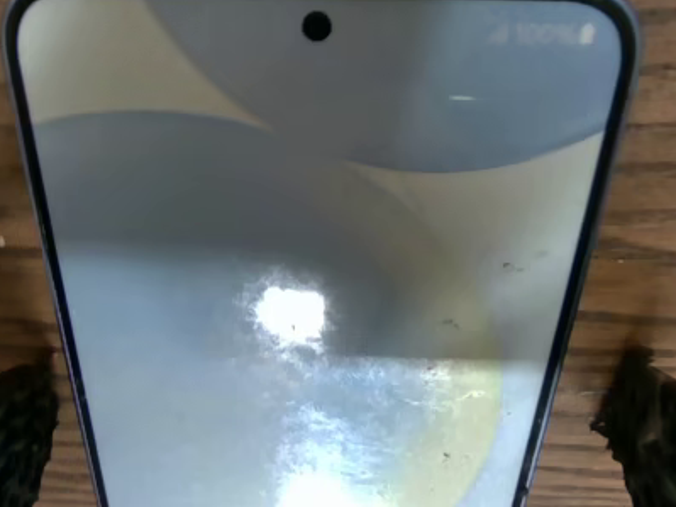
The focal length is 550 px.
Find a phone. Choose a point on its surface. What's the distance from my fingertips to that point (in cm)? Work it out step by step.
Where the fingertips would meet: pixel (309, 398), depth ≈ 9.5 cm
Phone: pixel (319, 143), depth ≈ 7.1 cm
Forward = object depth − fingertip depth = 7.1 − 9.5 = -2.4 cm
Right of the fingertips ≈ 0.2 cm
Down from the fingertips ≈ -4.1 cm
Distance = √(forward² + right² + down²) = √((-2.4)² + 0.2² + (-4.1)²) = 4.8 cm
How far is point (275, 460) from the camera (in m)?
0.096
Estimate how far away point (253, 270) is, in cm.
8.0
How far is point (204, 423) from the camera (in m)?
0.093
